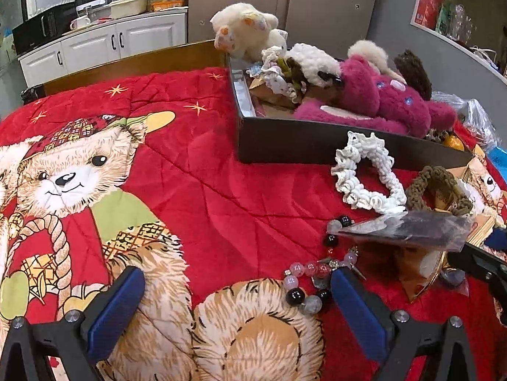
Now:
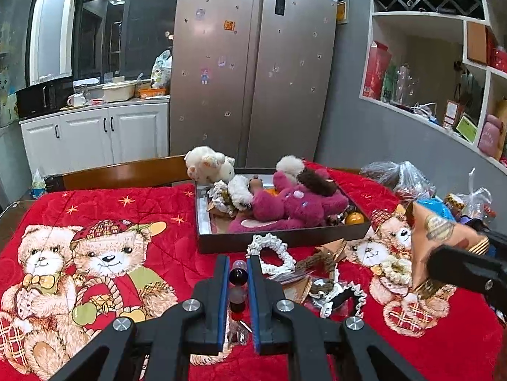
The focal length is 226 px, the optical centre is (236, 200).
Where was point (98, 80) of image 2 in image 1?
[105, 0]
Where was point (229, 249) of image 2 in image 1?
[296, 155]
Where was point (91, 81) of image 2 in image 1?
[96, 3]
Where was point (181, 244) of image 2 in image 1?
[201, 143]
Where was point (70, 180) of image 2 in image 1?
[52, 88]
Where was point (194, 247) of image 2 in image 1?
[226, 149]
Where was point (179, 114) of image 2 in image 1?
[199, 18]
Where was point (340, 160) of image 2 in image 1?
hidden
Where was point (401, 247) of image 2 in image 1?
[490, 198]
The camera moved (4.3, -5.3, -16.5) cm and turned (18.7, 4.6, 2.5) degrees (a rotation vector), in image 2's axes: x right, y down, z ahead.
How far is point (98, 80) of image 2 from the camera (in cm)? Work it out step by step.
Same point in image 1: (105, 0)
Lens distortion: too large to triangulate
Depth by eye ≈ 147.0 cm
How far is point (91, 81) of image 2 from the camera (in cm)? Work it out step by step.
Same point in image 1: (96, 3)
Lens distortion: too large to triangulate
Depth by eye ≈ 141.4 cm
